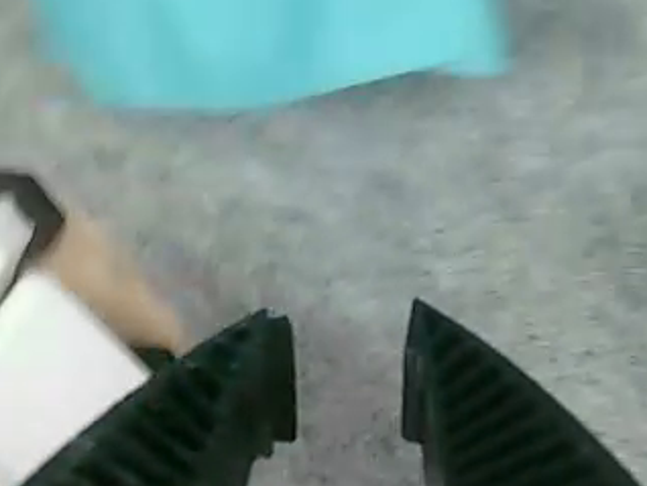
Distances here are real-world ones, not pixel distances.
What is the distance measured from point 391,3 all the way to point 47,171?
93 mm

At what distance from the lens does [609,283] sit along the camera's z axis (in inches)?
7.69

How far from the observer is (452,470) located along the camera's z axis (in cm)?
10.0

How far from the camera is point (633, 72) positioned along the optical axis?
0.558ft

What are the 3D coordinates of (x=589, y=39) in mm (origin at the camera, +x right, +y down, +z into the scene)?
(49, -37, 168)

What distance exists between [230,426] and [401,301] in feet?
0.32

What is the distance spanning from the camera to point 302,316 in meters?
0.21

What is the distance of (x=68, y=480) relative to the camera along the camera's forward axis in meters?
0.10

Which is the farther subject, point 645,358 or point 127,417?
point 645,358

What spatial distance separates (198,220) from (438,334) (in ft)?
0.29

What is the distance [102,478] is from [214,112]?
10.2cm

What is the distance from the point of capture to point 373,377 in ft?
0.72

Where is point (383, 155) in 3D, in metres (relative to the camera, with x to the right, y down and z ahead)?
(0.012, -0.018, 0.187)

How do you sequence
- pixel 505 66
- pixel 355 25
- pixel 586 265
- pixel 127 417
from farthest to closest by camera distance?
pixel 586 265
pixel 505 66
pixel 355 25
pixel 127 417

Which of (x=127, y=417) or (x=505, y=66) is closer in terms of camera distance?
(x=127, y=417)

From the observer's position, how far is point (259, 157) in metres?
0.19

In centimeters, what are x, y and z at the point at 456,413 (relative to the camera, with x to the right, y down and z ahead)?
(1.6, 2.0, 11.0)

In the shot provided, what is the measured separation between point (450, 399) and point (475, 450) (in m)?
0.01

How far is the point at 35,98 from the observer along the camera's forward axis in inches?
7.56

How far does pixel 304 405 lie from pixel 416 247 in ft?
0.18

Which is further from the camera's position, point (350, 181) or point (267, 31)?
point (350, 181)

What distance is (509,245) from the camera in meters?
0.19

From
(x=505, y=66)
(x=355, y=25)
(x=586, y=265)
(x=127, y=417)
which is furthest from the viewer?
(x=586, y=265)
